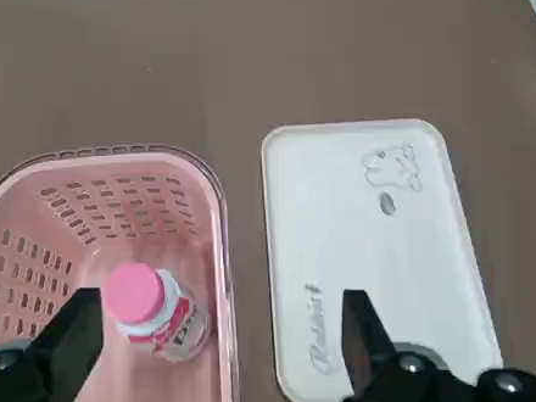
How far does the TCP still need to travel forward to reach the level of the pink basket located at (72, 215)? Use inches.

12 in forward.

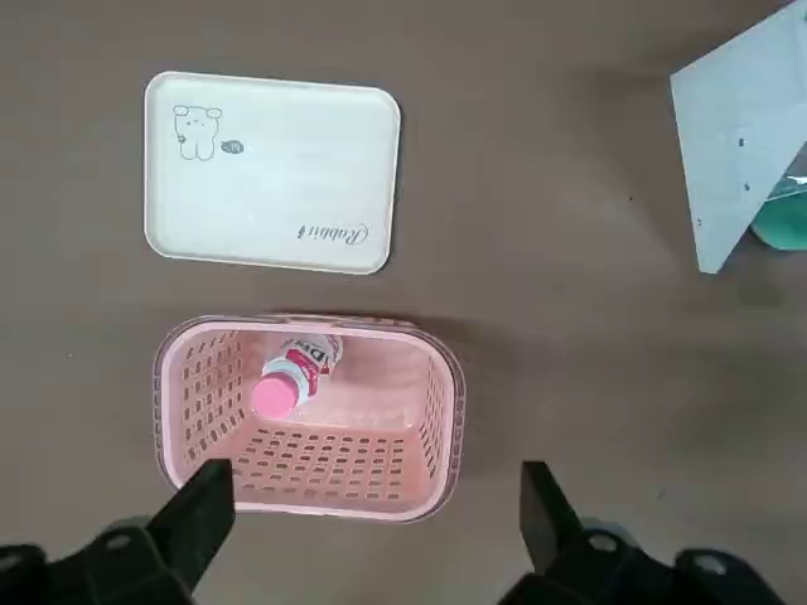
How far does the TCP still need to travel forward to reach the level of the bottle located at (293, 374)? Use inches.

11 in forward.

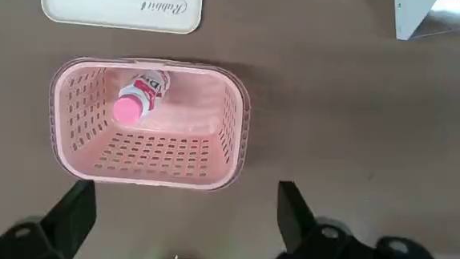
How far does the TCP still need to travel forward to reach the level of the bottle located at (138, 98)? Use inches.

11 in forward.

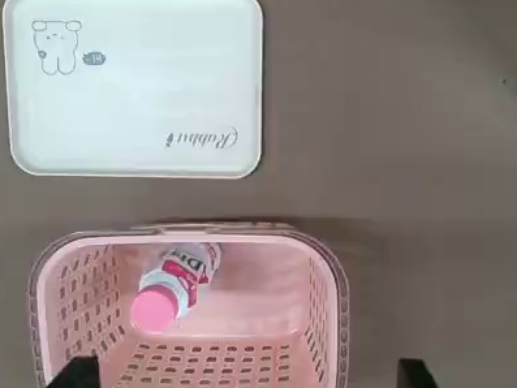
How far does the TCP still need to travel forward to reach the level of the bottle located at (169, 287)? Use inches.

11 in forward.

